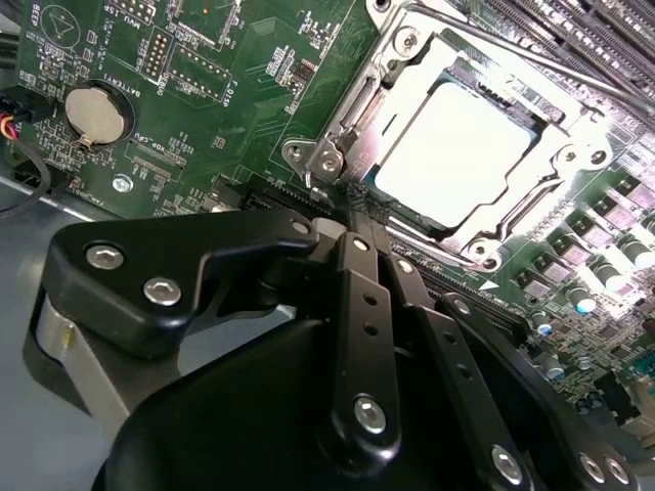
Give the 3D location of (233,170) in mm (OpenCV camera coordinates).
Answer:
(-35, -28, 154)

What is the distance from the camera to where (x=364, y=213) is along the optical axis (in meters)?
0.144

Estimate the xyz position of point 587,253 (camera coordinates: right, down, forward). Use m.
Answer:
(0.103, 0.004, 0.159)

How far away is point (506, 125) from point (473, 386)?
0.089 meters

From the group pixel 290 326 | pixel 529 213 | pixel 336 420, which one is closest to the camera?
pixel 336 420

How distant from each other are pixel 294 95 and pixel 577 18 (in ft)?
0.293

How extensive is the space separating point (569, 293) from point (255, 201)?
14.1 centimetres

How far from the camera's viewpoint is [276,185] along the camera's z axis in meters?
0.157

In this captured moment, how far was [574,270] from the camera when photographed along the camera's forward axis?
0.170 m

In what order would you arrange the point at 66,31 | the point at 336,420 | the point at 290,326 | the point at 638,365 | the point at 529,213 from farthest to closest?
the point at 638,365
the point at 529,213
the point at 66,31
the point at 290,326
the point at 336,420

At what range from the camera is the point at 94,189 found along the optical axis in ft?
0.529

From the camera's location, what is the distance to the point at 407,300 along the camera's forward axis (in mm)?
106

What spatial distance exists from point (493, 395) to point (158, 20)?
14.6cm

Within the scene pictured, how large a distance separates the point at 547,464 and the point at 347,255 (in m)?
0.063

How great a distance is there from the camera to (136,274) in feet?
0.238

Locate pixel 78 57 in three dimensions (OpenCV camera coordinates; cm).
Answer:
(-8.3, -6.2, 13.4)

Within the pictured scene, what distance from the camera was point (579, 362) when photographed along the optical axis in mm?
200

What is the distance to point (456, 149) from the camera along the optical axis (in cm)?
13.7

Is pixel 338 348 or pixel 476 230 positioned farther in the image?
pixel 476 230

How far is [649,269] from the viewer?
0.558 feet

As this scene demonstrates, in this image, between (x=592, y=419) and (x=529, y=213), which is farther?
(x=592, y=419)

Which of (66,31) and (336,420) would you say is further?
(66,31)

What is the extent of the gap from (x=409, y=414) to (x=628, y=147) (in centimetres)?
13.1
